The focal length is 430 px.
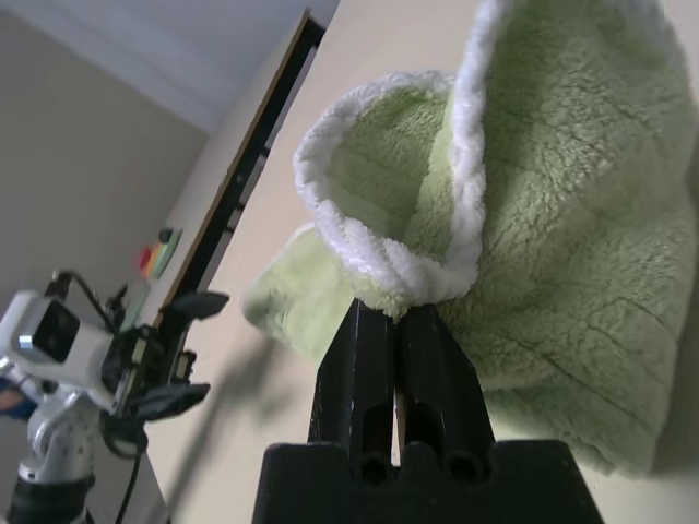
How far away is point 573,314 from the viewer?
0.115 meters

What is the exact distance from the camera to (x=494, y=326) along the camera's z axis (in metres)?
0.116

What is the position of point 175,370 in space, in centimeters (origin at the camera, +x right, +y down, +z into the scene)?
(-13.7, 8.7, 35.2)

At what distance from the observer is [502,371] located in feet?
0.373

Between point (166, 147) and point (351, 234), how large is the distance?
103.03 inches

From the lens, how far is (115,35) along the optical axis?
2101mm

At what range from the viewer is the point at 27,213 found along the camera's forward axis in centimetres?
208.1

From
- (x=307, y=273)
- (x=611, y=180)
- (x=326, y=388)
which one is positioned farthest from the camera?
(x=307, y=273)

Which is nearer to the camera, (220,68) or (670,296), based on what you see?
(670,296)

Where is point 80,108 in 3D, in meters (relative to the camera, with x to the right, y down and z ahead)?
(-1.368, -0.807, 2.221)

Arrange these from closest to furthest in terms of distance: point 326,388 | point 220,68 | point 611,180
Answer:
1. point 326,388
2. point 611,180
3. point 220,68

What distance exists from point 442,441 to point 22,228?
2.547 metres

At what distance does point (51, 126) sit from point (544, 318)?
8.647 feet

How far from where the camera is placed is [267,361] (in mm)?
401

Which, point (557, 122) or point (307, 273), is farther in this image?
point (307, 273)

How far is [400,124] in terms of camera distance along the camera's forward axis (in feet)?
0.449

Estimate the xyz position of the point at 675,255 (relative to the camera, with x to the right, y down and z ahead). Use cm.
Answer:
(9.0, -0.2, 11.6)

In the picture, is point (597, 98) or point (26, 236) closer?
point (597, 98)

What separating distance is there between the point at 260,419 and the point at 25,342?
0.179 meters

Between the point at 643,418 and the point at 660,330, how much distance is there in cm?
2.4

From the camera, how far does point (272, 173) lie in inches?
28.78

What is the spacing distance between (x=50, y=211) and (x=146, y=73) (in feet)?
2.942

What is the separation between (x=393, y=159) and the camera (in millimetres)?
137
